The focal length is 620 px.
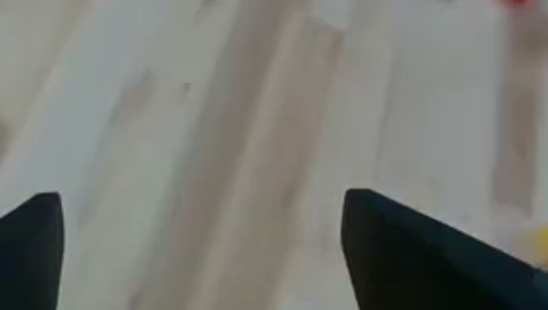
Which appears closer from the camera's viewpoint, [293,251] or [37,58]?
[37,58]

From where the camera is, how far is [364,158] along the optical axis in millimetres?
442

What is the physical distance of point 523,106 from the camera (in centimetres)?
53.6

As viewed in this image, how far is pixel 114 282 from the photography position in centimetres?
33.1

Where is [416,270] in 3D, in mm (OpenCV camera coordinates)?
(18, 15, 88)

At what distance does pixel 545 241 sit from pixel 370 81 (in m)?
0.164

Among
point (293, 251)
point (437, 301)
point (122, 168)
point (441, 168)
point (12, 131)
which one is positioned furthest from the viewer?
point (441, 168)

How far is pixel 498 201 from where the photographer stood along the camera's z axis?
0.488m

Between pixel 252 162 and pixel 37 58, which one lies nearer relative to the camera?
pixel 37 58

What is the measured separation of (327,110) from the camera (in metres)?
0.441

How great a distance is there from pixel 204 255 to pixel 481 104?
26.5 cm

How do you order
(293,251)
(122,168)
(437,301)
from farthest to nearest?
(293,251) → (122,168) → (437,301)

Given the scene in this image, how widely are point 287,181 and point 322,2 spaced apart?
0.149 m

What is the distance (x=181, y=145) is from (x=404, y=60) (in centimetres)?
20.1

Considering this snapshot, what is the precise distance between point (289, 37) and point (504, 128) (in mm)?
187

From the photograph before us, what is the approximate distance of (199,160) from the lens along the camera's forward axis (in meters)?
0.381

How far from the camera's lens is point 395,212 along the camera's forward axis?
101mm

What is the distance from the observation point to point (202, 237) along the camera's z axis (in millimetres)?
366

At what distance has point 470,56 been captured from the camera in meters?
0.529

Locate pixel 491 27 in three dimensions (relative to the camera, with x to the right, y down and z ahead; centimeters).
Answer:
(17.4, -10.6, 55.4)

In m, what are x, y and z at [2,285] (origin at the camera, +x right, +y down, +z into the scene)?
(-0.032, 0.016, 0.071)

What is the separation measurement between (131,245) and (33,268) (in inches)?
10.49
